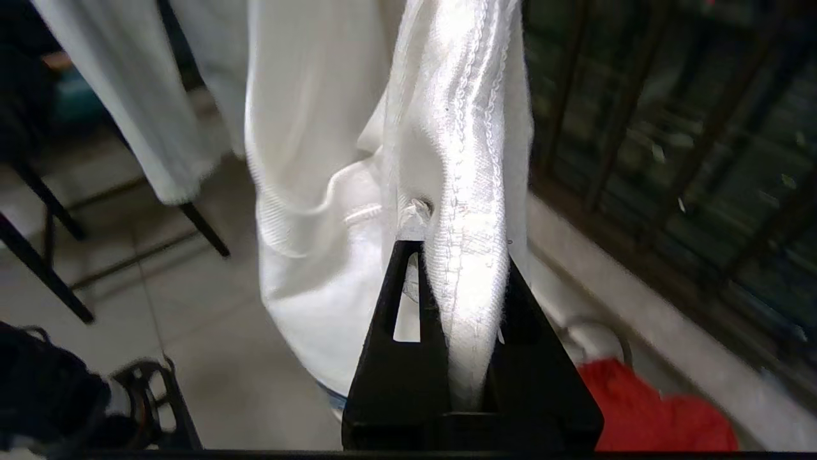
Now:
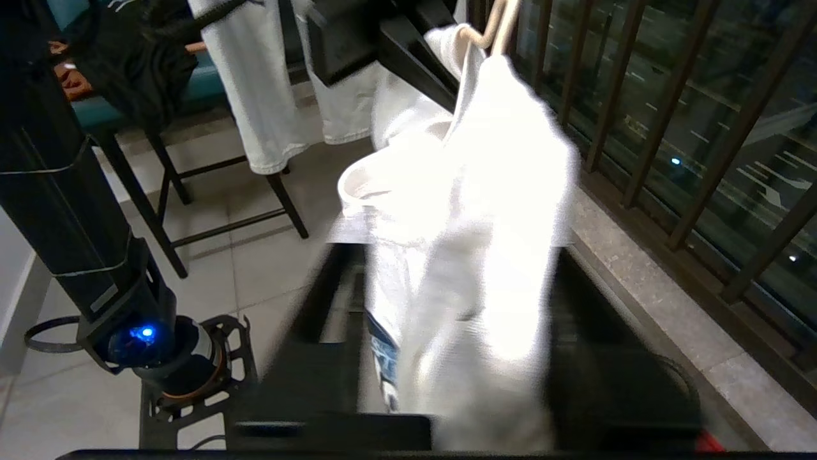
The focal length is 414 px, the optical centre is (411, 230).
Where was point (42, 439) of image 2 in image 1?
out of view
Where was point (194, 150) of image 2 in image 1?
[80, 177]
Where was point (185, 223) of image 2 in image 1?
[82, 261]
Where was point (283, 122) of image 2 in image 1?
[181, 135]
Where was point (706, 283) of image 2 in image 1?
[622, 241]
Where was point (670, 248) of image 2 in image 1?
[587, 213]
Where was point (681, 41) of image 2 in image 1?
[571, 17]
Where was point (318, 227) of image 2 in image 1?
[240, 241]
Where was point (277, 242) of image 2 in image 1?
[197, 265]
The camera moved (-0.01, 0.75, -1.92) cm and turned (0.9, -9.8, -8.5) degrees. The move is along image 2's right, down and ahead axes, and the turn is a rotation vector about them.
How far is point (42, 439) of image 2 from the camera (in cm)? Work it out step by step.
Same point in image 1: out of view, so can't triangulate
Depth ≈ 93.3 cm
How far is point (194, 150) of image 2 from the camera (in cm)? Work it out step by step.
Same point in image 1: (80, 177)
Lens distortion: small
With the camera's turn undone = (80, 177) rotated by (-0.9, 9.8, 8.5) degrees = (193, 151)
Parallax in x = 193 - 194 = -1 px, too small to triangulate
Depth ≈ 160.9 cm
